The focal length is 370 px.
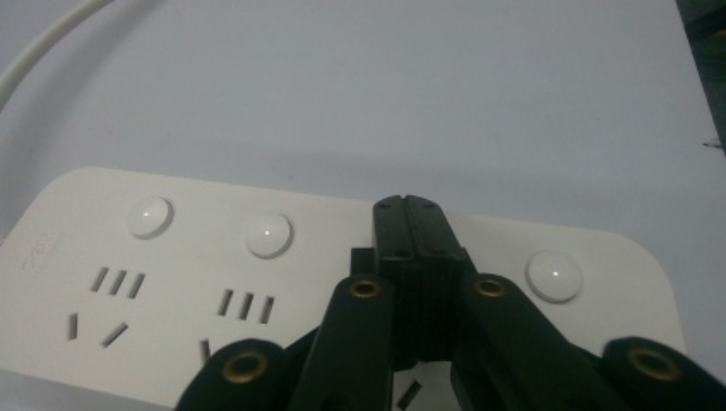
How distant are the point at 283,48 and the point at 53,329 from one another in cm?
15.5

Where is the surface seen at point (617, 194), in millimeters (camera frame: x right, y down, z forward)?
(98, -4, 143)

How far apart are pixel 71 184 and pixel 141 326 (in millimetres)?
62

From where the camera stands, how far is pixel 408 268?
7.3 centimetres

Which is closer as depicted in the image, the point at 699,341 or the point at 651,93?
the point at 699,341

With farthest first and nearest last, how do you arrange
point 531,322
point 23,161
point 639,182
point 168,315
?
1. point 23,161
2. point 639,182
3. point 168,315
4. point 531,322

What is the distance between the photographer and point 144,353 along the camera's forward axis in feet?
0.33

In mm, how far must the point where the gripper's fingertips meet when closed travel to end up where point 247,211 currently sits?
46

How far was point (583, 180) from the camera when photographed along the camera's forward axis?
14.6 centimetres

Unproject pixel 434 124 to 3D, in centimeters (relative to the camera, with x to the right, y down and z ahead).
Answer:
(3.2, -3.6, 16.5)

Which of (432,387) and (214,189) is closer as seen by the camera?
(432,387)

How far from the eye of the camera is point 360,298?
0.07 meters

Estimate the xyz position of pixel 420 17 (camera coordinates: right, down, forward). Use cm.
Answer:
(3.1, -10.0, 19.8)

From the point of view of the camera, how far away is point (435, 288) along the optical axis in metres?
0.07

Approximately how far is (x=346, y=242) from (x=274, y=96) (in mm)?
101

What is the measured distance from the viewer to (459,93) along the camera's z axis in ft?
0.56

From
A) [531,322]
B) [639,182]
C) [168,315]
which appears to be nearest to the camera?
[531,322]

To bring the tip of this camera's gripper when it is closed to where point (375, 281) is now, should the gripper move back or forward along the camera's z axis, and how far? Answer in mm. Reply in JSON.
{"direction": "back", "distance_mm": 40}

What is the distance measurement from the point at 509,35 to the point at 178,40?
17.7 cm

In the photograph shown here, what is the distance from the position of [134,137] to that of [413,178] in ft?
0.43

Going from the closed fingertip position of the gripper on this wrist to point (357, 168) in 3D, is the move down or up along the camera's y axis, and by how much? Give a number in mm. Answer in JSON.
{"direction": "up", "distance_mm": 22}

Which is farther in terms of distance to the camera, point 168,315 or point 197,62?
point 197,62

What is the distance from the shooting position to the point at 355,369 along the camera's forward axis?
0.05 metres

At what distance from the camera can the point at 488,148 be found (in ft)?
0.51

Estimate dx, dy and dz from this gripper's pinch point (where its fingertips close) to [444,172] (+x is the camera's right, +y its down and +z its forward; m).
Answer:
(0.025, -0.020, 0.041)

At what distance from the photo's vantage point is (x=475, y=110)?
16.6cm

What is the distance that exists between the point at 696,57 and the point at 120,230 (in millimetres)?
251
